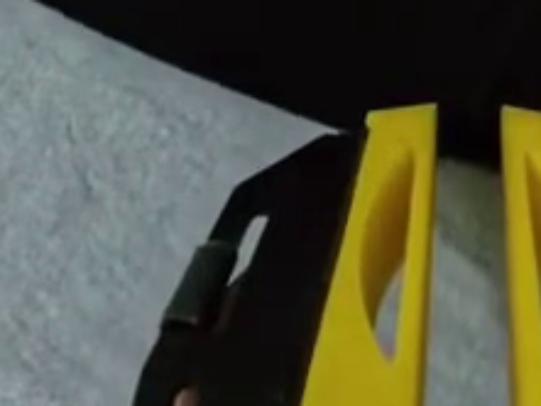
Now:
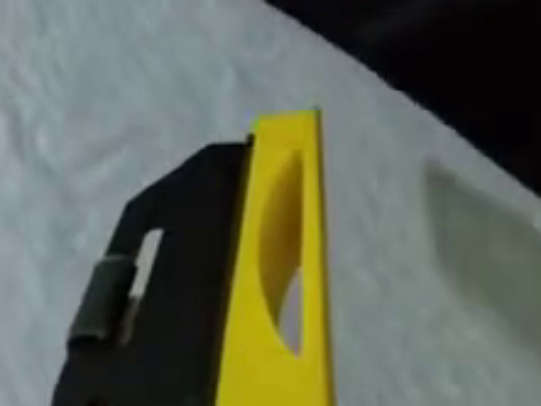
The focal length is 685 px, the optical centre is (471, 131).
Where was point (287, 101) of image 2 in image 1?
out of view
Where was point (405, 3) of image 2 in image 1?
out of view
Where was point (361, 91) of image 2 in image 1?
out of view
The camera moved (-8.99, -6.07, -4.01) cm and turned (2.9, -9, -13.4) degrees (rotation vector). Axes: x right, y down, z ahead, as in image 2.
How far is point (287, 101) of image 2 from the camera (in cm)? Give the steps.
Match in image 1: out of view, so can't triangulate
Estimated depth ≈ 25.5 cm
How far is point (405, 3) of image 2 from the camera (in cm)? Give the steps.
Match in image 1: out of view, so can't triangulate
Estimated depth ≈ 26.0 cm
